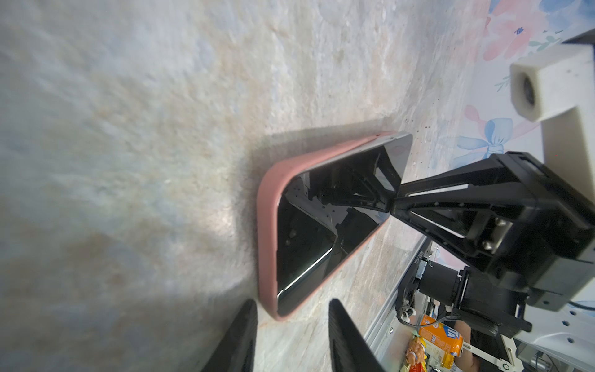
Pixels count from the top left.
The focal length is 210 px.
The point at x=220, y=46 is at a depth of 6 centimeters.
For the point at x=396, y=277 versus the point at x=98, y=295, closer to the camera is the point at x=98, y=295.
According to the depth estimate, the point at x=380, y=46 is 13 centimeters from the camera.
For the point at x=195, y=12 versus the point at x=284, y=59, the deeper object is the point at x=284, y=59.
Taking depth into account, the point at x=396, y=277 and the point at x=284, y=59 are 34 centimeters apart.
